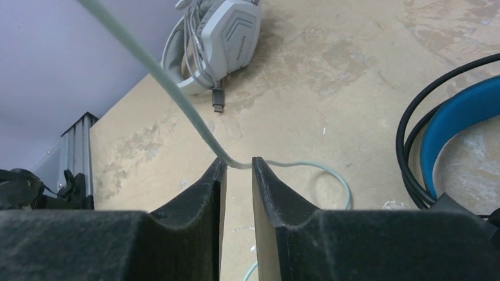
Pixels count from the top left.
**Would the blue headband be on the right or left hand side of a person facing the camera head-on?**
left

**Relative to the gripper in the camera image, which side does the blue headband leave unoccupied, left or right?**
left

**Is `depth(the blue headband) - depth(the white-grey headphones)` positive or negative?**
negative

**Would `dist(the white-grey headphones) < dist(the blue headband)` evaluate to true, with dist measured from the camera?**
no

